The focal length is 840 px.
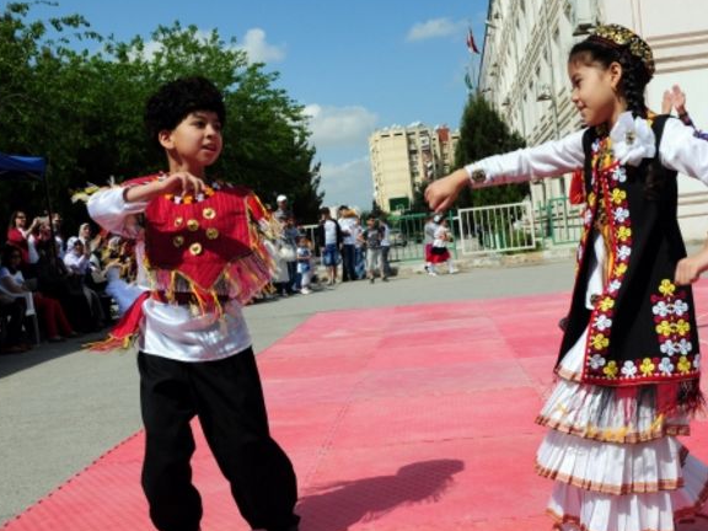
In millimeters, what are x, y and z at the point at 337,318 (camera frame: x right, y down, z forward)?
(-243, 789, 12391)

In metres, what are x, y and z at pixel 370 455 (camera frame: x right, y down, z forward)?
(0.10, 1.08, 4.78)

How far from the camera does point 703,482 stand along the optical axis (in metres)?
3.03

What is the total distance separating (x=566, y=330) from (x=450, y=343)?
5.73 metres

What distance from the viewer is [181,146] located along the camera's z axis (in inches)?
135

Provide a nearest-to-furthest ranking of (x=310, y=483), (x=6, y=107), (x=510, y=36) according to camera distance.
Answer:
(x=310, y=483), (x=6, y=107), (x=510, y=36)

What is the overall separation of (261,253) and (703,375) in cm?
397

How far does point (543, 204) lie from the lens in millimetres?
23728

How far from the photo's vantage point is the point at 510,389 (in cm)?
614

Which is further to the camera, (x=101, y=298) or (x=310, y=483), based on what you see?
(x=101, y=298)

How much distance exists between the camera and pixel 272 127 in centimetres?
4064

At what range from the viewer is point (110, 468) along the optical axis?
5069 mm

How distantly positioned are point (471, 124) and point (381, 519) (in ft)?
130

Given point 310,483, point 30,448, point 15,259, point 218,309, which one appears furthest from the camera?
point 15,259

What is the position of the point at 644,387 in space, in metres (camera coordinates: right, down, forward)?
(0.99, 0.42, 2.81)

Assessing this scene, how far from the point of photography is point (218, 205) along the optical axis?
3.45 metres

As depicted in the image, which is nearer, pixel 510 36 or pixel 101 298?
pixel 101 298

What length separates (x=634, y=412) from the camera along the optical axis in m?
2.79

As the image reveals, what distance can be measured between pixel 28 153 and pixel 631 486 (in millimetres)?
22317

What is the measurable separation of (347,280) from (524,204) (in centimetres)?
528

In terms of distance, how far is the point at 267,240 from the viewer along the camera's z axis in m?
3.58

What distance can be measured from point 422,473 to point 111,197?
2.13m

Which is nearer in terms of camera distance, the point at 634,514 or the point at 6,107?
the point at 634,514
